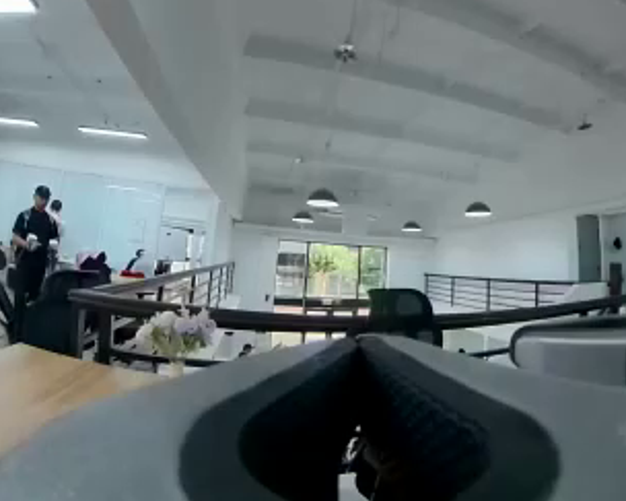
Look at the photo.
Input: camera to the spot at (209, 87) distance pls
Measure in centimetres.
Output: 256.7 centimetres.
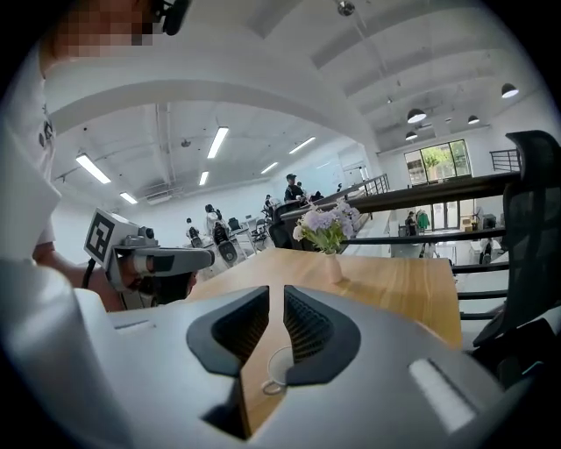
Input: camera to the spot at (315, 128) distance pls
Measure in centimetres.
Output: 448.0 centimetres.
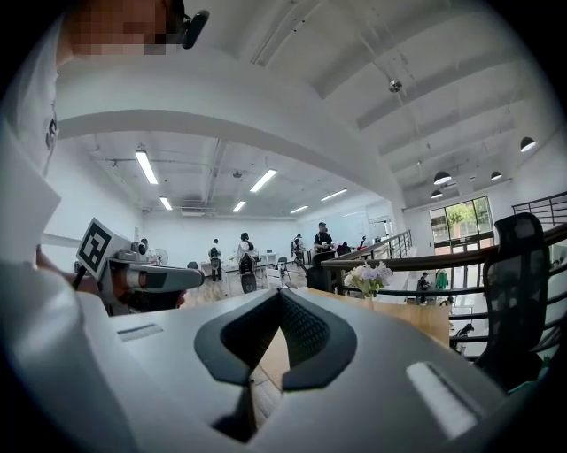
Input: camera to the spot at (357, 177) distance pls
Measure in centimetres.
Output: 204.9 centimetres.
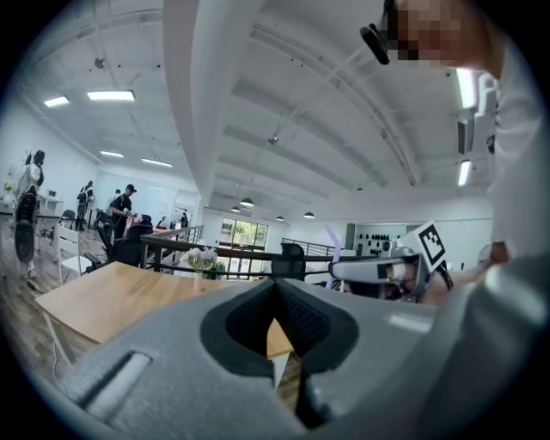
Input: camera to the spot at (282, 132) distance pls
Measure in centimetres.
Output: 306.2 centimetres.
